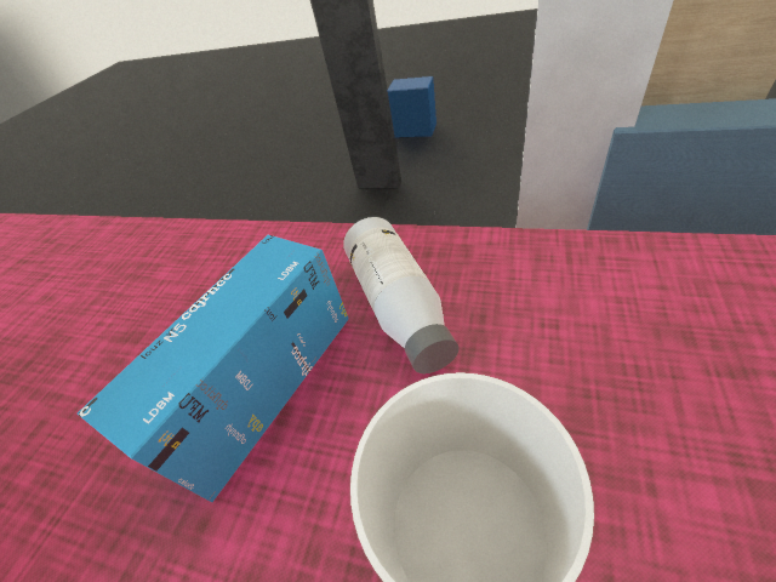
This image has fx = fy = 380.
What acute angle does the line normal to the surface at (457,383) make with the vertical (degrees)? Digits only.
88
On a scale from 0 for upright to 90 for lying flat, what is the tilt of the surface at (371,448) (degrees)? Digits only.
1
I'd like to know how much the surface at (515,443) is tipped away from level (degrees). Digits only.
89
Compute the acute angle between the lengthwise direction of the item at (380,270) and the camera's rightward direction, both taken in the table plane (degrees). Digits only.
69
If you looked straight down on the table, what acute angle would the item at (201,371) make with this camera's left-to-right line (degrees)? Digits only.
60
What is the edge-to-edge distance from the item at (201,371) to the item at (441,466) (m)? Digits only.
0.089
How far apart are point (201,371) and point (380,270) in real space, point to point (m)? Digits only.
0.122
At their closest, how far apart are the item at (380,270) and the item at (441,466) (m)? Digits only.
0.043
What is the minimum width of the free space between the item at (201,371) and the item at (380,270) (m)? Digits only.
0.017
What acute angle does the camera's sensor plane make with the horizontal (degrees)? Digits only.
44
